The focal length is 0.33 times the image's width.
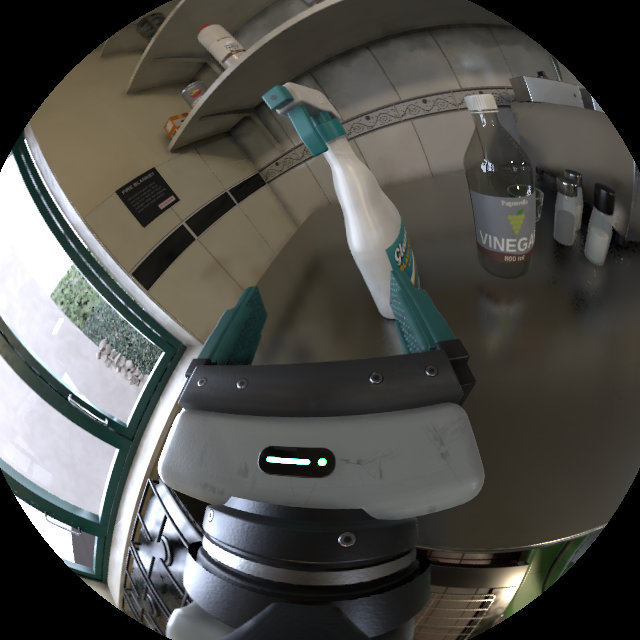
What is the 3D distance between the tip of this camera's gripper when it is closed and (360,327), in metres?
0.134

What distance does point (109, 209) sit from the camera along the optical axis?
28.1 centimetres

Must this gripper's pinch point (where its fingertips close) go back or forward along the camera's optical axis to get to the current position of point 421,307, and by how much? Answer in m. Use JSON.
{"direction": "back", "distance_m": 0.054}

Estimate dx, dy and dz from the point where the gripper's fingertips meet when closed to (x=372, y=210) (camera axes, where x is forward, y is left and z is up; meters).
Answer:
(0.018, -0.044, 0.080)

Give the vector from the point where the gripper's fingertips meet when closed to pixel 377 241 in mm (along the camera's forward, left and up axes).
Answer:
(26, -49, 52)

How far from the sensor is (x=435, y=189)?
1.432 feet

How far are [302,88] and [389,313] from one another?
24.9 centimetres

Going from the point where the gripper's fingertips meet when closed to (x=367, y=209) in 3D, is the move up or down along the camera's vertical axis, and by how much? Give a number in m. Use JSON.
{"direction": "up", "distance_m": 0.080}

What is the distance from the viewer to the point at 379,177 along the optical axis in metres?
0.593

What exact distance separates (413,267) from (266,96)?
227 millimetres

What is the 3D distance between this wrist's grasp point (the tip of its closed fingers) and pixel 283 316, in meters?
0.241

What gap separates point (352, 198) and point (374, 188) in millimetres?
26

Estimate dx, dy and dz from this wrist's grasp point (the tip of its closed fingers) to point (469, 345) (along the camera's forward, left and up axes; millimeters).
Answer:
(27, -150, -45)

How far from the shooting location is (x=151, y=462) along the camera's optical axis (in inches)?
12.95

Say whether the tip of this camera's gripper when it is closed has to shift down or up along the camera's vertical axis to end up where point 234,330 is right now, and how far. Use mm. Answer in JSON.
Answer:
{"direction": "down", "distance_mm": 25}

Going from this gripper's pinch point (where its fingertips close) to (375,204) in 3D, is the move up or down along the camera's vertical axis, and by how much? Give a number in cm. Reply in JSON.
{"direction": "up", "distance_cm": 8.7}

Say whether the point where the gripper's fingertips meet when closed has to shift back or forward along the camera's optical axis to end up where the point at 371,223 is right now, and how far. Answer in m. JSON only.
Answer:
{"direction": "forward", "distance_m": 0.021}

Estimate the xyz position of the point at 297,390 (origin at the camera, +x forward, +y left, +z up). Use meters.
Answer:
(0.061, 0.007, -0.021)

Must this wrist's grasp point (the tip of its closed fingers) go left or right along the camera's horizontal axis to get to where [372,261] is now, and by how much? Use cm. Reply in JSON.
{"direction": "right", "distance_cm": 4.6}

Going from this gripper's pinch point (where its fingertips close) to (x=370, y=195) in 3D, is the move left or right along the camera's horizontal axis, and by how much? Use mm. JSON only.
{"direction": "right", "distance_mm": 43}
